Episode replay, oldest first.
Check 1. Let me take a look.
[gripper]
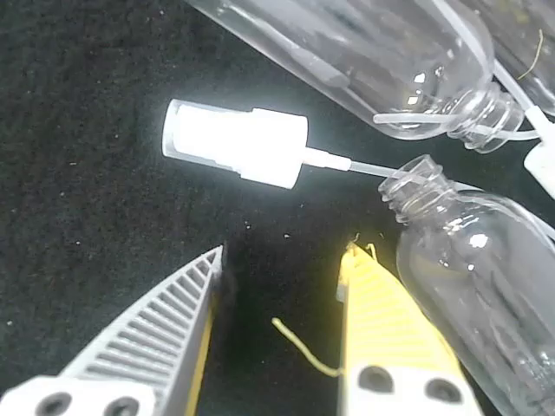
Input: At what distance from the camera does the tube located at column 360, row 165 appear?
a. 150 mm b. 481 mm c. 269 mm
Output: a
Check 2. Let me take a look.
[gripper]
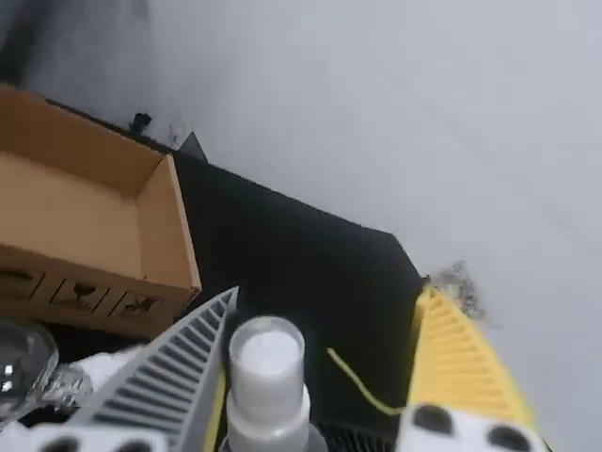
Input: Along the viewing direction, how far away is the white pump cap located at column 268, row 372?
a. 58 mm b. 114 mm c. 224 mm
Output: b
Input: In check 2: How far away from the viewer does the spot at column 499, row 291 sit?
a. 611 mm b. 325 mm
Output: a
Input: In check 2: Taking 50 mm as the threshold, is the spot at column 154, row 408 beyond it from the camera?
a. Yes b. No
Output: a
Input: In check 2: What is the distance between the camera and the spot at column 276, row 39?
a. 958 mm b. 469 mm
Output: a
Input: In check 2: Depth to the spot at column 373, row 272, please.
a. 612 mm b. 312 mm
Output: a
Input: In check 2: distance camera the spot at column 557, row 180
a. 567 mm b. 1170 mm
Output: a
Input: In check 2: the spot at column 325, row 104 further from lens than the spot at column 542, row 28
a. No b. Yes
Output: b
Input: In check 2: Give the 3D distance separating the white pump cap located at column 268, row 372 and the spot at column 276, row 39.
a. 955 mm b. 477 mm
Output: a
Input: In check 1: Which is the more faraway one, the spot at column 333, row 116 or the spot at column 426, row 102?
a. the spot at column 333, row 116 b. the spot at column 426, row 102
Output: a
